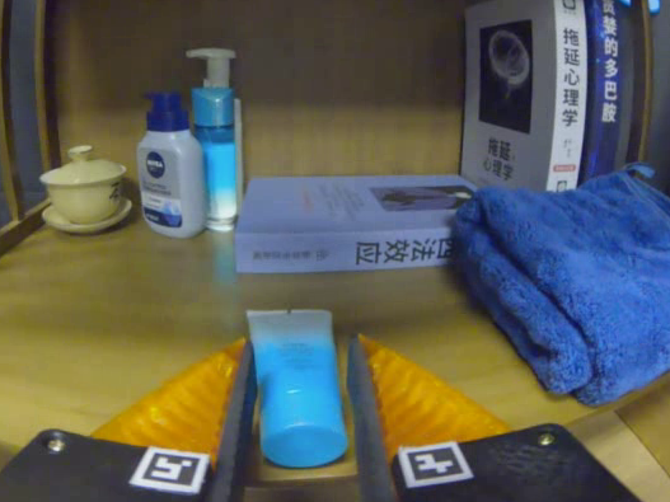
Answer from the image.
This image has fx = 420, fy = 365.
(1) I'd like to know the distance between the folded blue towel near (605, 285) and the wooden countertop near (78, 323). Tell me briefly.
Solution: Looks like 28.8 cm.
(2) From this vantage point, how far off is the blue tube near (294, 386)? Tell me briefly.
Solution: It's about 14.8 cm away.
(3) Find which of the folded blue towel near (605, 285) and the cream lidded cup near (85, 189) lies farther from the camera. Tell me briefly.
Solution: The cream lidded cup is further away.
(4) Is the wooden countertop near (78, 323) farther from the camera than the white-and-blue bottle near (170, 170), or is it the other way around? Tell me briefly.
Solution: The white-and-blue bottle lies farther out.
(5) Where along the depth axis is the pale book near (351, 221), counting from the camera? Tell me briefly.
Solution: 31.4 cm or so.
(6) Could you figure out which of point (23, 201) and point (415, 29) is farther away? Tell me briefly.
Solution: point (415, 29)
